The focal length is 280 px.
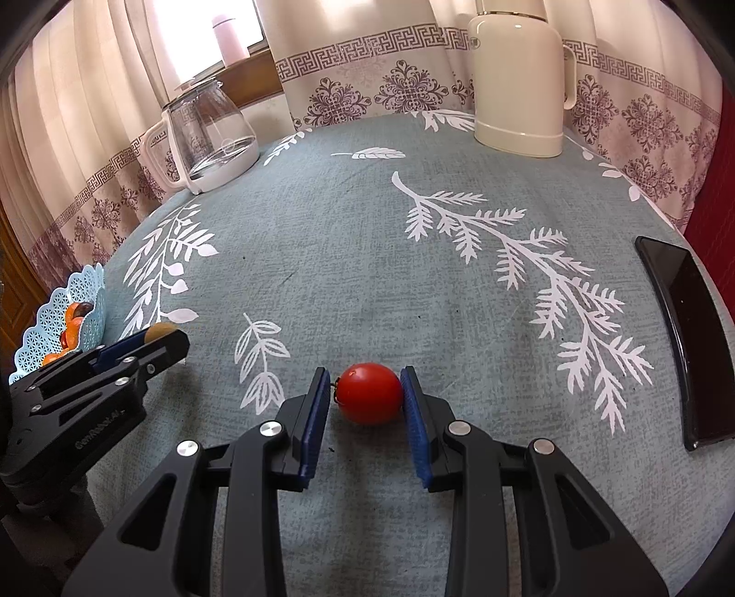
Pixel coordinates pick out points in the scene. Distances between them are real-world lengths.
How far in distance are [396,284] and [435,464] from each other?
0.119 m

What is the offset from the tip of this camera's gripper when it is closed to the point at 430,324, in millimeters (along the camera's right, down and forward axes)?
(33, -25, 18)

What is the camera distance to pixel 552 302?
0.447ft

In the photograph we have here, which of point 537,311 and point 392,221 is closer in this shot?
point 537,311

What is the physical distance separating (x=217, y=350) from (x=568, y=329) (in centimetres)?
21.3

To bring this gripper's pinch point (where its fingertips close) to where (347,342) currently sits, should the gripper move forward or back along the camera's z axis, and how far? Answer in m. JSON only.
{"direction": "forward", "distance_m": 0.022}

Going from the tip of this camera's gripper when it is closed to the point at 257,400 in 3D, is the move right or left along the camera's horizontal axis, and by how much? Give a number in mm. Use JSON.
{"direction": "left", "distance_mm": 59}

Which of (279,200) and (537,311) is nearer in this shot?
(537,311)

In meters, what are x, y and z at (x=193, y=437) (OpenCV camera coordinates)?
(-0.099, 0.078, 0.128)

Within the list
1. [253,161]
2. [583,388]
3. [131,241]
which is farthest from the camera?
[253,161]

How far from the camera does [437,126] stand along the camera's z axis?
366mm

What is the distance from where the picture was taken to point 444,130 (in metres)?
0.353

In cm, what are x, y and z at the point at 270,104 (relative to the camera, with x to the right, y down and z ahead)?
(-21.8, -45.9, 51.1)

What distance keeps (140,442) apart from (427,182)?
12.34 inches

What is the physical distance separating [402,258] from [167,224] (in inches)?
14.86

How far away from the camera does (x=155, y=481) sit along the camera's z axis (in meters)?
0.046

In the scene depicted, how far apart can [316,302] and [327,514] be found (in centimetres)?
12.1

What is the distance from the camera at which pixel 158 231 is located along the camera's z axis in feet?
1.118

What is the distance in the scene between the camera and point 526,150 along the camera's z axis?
26.2 centimetres

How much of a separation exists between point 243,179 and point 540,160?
40.6 centimetres

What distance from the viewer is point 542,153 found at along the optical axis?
25.7 cm

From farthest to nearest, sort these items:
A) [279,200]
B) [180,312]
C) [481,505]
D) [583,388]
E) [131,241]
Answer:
[131,241] → [279,200] → [180,312] → [583,388] → [481,505]

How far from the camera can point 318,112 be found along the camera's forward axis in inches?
18.59

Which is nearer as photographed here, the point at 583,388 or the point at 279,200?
the point at 583,388

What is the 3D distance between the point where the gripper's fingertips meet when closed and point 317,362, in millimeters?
32

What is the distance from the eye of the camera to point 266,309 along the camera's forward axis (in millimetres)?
183

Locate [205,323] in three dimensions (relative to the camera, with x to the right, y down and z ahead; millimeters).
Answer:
(-120, 15, 188)
